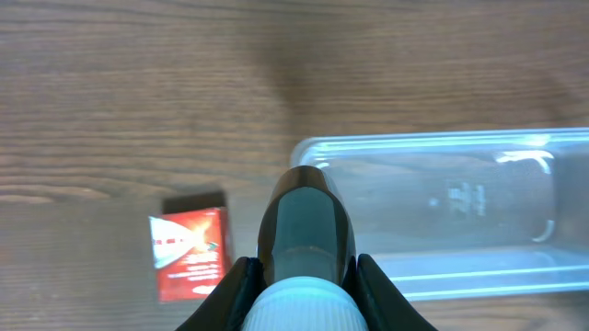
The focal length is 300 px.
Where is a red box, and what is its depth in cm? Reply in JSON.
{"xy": [189, 233], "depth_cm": 29.3}
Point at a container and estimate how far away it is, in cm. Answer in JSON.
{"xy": [465, 200], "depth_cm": 34.2}
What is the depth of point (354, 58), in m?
0.345
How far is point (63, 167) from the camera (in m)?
0.326
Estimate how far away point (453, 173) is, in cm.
34.4
